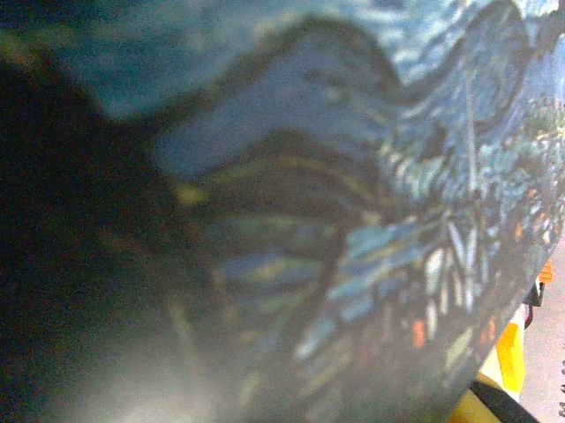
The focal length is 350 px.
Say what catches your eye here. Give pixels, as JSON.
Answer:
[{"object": "tin", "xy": [353, 176]}]

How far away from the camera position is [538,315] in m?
0.510

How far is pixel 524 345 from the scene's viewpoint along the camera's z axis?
518 millimetres

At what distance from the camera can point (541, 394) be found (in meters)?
0.501

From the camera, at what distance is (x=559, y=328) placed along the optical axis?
1.615 feet

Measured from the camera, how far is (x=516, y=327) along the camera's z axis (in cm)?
36.5

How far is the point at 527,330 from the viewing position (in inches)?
20.39

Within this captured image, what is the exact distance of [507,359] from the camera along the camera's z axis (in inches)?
14.47

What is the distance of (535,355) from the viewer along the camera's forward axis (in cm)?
50.9
